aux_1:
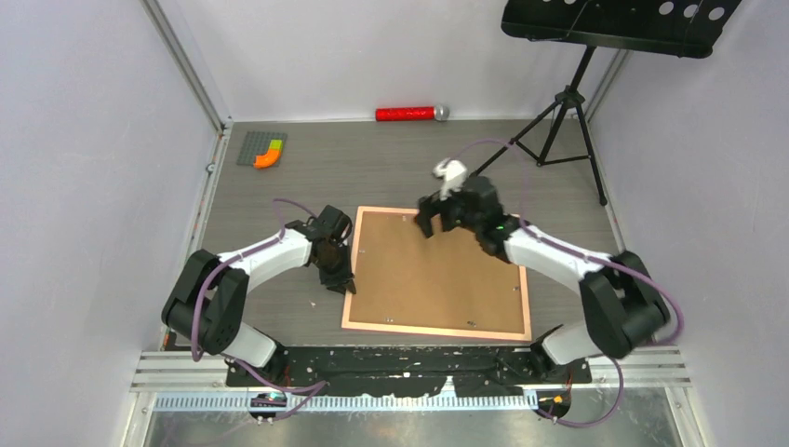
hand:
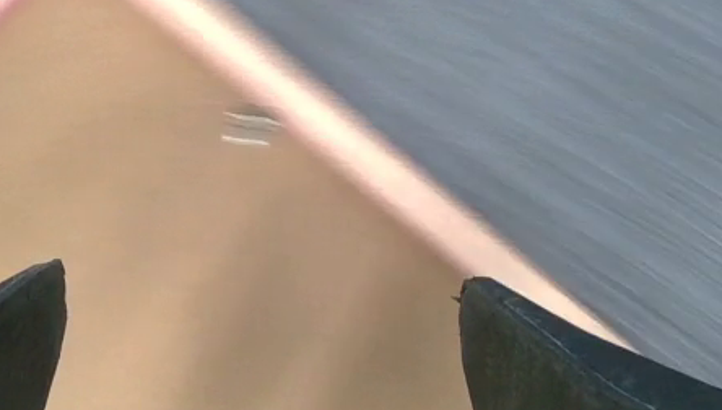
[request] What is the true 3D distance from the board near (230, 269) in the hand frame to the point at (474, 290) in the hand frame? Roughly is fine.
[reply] roughly 134 mm
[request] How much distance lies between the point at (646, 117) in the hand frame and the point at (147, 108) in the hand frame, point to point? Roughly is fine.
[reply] roughly 190 mm
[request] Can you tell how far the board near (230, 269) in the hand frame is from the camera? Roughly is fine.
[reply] roughly 256 mm
